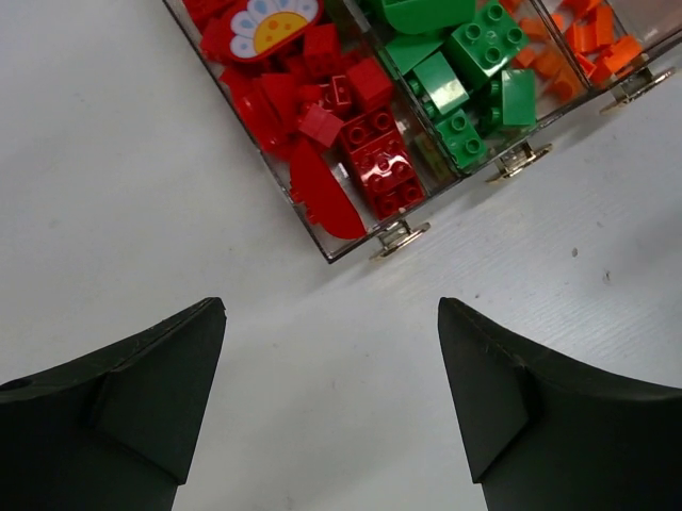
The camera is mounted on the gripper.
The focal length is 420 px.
Q: Hey, is the hand aimed at the small green brick at (432, 79) to within about 0.031 meters?
A: No.
Q: What's the camera depth reading for the small green brick at (432, 79)? Measure in metres. Answer in a sentence.
A: It's about 0.233 meters away.
